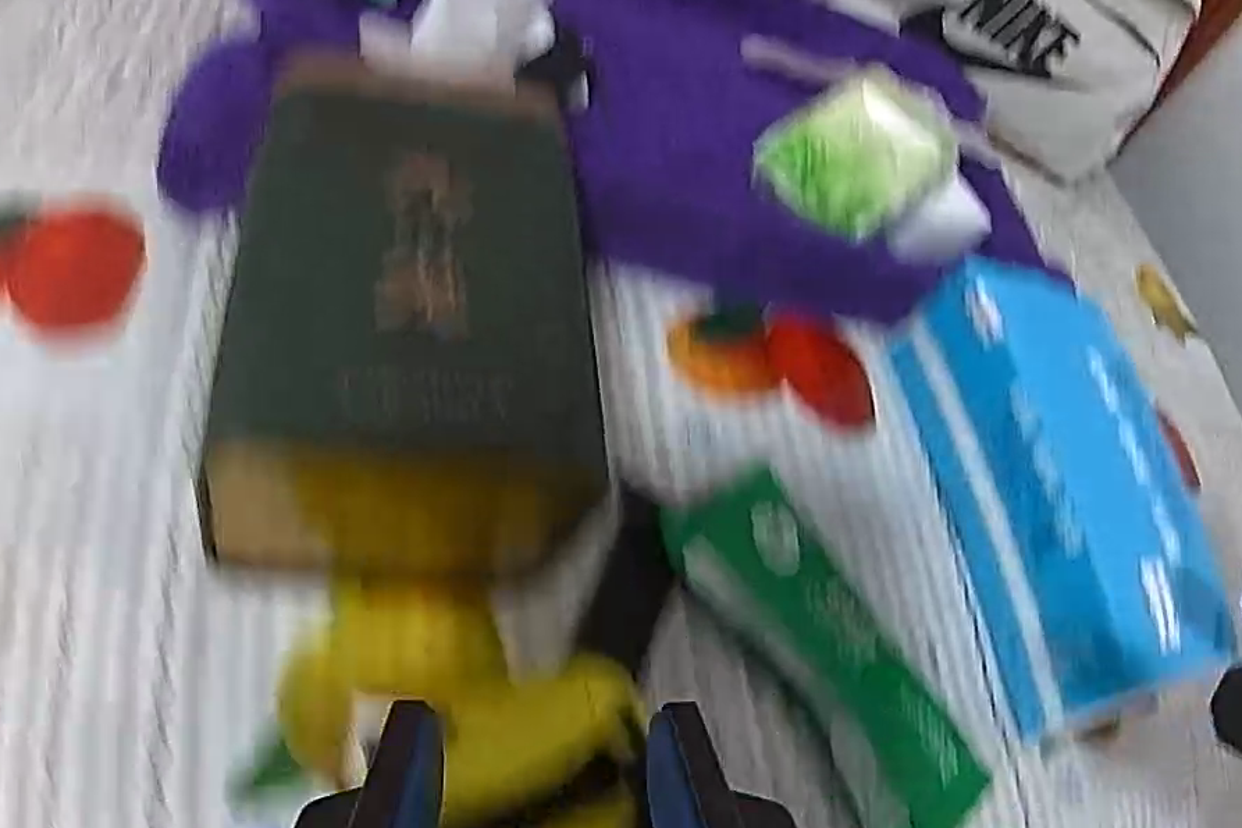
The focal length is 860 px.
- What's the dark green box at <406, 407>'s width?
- Approx. 7.4 cm.
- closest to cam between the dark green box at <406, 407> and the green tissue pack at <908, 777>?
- The dark green box.
